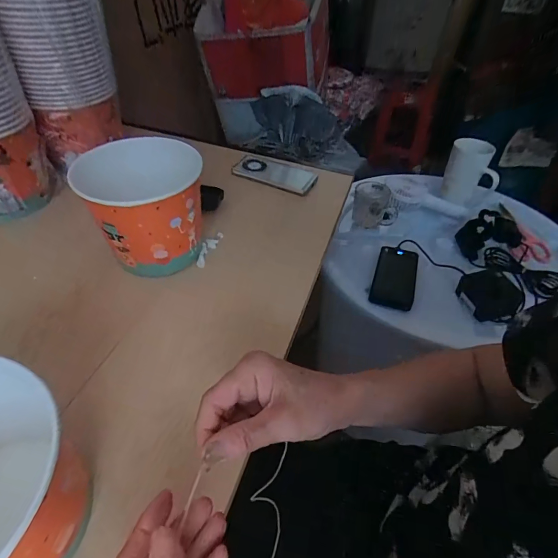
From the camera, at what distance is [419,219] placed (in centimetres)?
81.2

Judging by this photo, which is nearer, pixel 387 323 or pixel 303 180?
pixel 387 323

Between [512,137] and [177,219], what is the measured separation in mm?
2030

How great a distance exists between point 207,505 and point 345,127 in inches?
61.08

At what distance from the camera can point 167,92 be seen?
129.4 centimetres

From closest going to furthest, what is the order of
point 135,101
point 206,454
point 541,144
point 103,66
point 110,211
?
point 206,454 < point 110,211 < point 103,66 < point 135,101 < point 541,144

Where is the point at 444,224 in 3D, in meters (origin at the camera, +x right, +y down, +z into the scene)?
(0.385, -0.126, 0.812)

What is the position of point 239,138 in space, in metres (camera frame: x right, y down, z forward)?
(-0.153, -0.543, 1.349)

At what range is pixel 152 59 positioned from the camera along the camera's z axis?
3.646 ft

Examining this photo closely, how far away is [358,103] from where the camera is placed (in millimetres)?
1470

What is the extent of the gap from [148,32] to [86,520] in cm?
120.6

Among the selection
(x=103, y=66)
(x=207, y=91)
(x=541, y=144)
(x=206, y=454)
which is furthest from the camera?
(x=541, y=144)

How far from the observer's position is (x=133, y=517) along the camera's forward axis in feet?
1.009

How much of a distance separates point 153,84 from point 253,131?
385 mm

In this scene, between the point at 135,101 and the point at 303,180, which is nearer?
the point at 303,180

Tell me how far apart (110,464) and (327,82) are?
159.8 cm

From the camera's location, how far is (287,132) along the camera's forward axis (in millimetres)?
1269

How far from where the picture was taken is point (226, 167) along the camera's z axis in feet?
2.290

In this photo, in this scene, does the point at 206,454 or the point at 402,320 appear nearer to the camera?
the point at 206,454

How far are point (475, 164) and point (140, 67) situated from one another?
1.085 m

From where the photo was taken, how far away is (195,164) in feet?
1.533

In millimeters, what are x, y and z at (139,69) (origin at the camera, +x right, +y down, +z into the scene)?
(-475, -713, 1189)

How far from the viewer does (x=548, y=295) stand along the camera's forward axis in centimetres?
65.1
